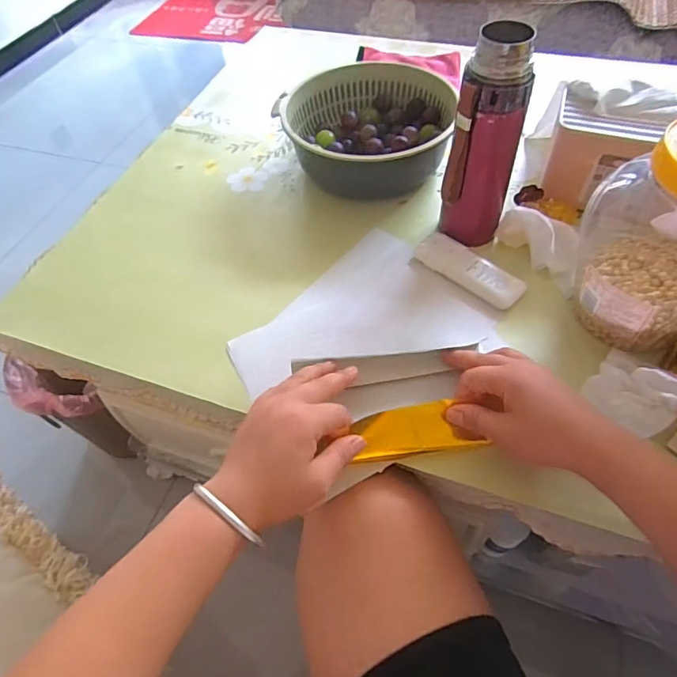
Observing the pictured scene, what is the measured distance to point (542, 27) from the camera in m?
1.128

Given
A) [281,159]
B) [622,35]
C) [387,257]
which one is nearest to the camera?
[387,257]

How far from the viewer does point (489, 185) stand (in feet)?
1.665

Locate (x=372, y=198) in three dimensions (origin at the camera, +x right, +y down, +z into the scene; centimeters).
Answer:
(4.5, -18.4, 63.0)

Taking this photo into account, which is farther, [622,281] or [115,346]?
[115,346]

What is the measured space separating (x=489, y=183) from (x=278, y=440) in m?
0.350

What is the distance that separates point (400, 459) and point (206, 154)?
53.7 cm

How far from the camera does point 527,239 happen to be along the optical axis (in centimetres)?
54.2

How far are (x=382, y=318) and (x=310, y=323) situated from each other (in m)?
0.077

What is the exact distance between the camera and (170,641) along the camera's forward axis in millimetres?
295

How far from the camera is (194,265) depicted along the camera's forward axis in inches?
22.56

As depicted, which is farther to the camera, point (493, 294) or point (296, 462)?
point (493, 294)

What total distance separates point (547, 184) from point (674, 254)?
0.165m

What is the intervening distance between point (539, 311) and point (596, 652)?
24.67 inches

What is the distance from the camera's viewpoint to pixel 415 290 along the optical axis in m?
0.531

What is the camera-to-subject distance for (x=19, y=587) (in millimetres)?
515

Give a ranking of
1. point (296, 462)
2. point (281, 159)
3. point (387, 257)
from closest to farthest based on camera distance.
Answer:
point (296, 462) → point (387, 257) → point (281, 159)

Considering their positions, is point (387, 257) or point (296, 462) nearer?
point (296, 462)

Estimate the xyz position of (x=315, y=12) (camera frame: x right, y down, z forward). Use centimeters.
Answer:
(-6.2, -86.4, 127.6)

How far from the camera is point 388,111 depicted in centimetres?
68.1

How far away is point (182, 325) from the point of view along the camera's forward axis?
1.738 feet

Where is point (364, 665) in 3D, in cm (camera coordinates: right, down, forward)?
(2.0, 25.0, 36.8)

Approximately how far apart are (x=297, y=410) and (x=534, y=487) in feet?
0.675
